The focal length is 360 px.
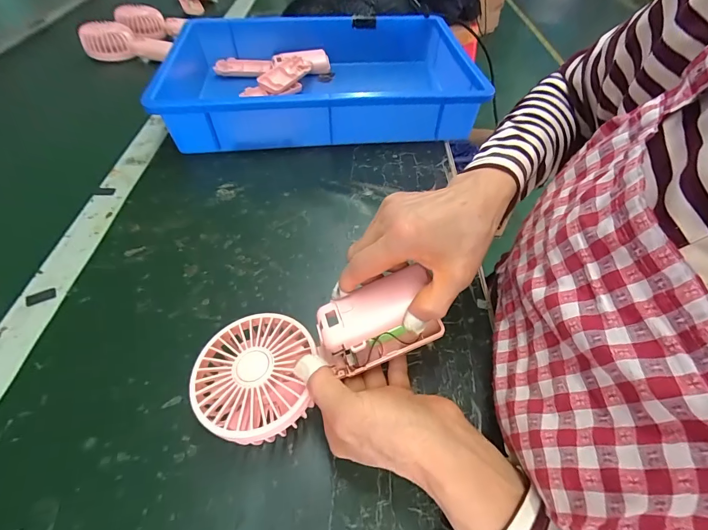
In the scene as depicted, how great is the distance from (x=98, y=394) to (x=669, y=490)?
35.7cm

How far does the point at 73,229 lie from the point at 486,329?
0.439m

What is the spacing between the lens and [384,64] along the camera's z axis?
65.5cm

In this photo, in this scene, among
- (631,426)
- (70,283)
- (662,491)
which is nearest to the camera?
(662,491)

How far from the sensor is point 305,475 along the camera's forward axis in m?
0.261

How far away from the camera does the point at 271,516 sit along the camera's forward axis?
247 mm

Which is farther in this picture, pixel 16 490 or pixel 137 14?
pixel 137 14

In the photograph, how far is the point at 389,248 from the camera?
23.7 cm

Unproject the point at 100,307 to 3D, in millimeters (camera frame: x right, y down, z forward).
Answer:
(-229, 38, 344)

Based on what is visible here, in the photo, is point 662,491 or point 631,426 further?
point 631,426

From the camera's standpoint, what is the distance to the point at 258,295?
0.351m

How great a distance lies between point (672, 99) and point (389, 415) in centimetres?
23.5

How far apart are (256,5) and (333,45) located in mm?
502

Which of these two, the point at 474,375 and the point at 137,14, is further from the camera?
the point at 137,14

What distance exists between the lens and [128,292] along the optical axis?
1.161 feet

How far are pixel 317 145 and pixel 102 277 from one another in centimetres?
29.1

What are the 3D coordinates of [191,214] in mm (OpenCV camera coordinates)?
(-184, -59, 417)

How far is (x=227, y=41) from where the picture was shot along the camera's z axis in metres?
0.592

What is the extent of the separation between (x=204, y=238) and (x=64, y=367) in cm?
15.7

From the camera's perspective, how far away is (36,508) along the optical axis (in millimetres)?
252

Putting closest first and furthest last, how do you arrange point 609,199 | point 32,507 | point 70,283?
point 609,199 → point 32,507 → point 70,283

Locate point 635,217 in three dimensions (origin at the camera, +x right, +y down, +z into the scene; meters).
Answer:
(0.131, -0.022, 0.156)

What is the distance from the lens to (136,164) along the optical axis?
1.536 ft
